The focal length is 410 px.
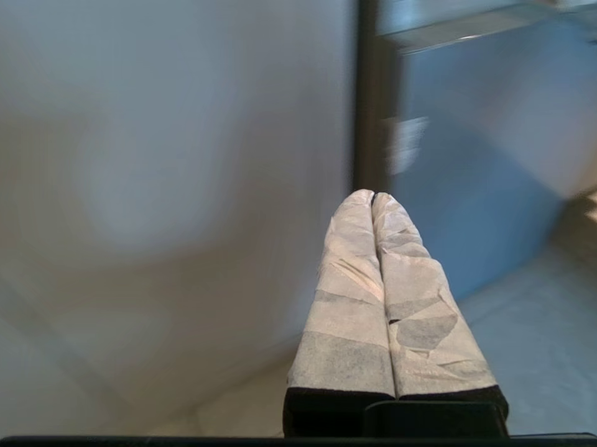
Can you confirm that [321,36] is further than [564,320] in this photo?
No

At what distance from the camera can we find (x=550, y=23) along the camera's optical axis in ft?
1.79

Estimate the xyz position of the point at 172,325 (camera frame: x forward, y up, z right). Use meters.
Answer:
(0.716, -0.176, -0.215)

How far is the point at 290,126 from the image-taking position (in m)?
0.55

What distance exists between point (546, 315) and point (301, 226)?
81.7 centimetres

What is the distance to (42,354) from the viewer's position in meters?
0.62

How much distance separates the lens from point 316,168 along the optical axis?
0.63m

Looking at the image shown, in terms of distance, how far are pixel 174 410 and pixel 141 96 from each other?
2.447ft

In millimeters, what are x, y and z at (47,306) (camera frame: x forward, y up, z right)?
(571, -112, -335)

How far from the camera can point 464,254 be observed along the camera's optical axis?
0.92 metres

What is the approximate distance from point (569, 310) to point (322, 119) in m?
0.96

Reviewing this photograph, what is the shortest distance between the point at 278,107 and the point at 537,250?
101.5 centimetres

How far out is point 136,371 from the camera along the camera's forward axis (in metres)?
0.76

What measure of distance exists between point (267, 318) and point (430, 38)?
59.9 cm

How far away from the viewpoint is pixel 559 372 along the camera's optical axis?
955 mm

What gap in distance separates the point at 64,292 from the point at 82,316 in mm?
57

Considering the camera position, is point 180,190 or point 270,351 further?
point 270,351

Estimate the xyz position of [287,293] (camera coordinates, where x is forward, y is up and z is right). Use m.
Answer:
(0.822, -0.143, -0.021)

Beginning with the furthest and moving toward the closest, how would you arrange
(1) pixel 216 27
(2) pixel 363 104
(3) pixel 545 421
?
(3) pixel 545 421, (2) pixel 363 104, (1) pixel 216 27

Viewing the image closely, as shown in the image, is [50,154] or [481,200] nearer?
[50,154]

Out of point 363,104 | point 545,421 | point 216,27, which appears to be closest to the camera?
point 216,27

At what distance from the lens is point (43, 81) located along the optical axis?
39.4 centimetres

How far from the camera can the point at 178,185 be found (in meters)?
0.53
